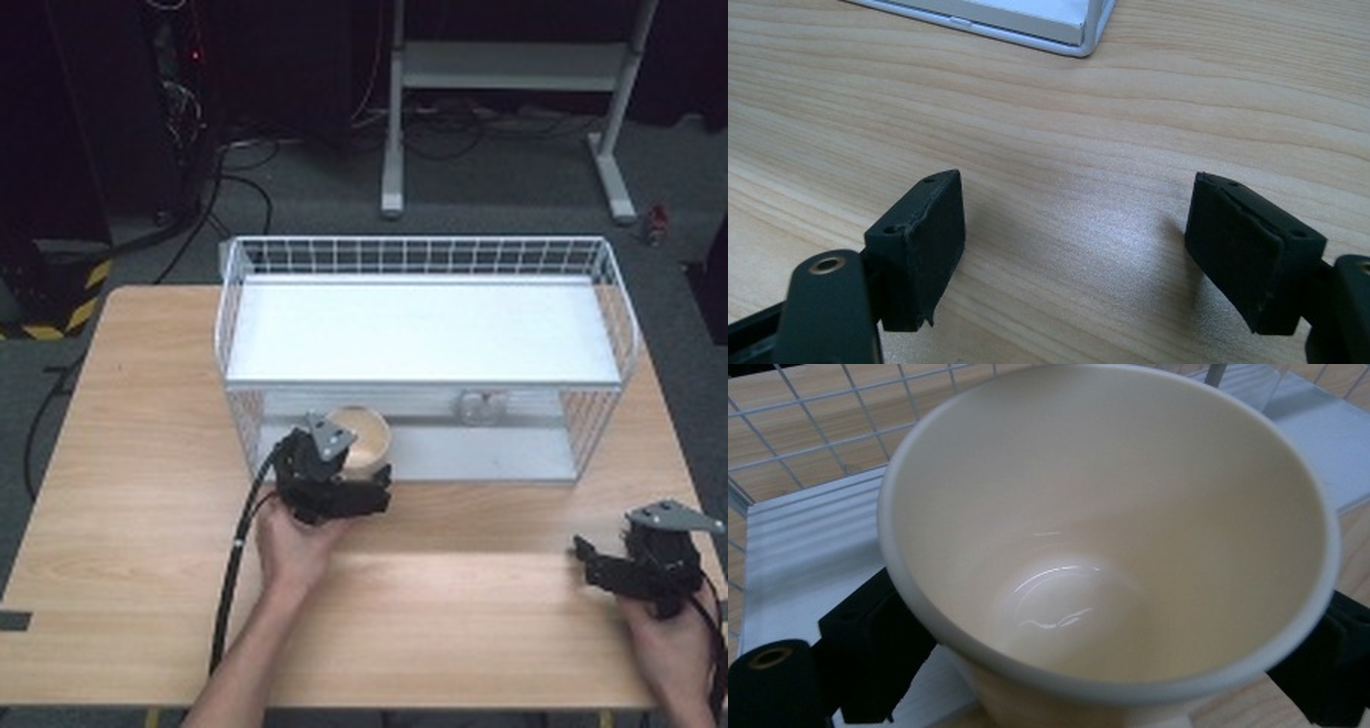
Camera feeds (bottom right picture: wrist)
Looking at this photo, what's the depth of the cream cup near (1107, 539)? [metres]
0.133 metres.
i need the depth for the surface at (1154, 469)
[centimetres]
10.3 centimetres.
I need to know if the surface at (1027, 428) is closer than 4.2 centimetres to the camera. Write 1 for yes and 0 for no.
0
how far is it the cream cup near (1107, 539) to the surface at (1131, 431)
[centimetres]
4.7 centimetres.
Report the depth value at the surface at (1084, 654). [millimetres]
114 millimetres.
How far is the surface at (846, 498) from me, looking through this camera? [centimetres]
18.4 centimetres.
